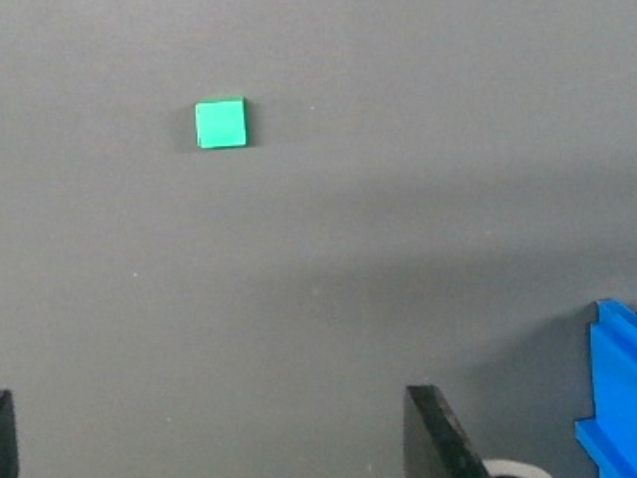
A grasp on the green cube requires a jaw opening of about four centimetres.
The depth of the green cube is fifty-five centimetres.
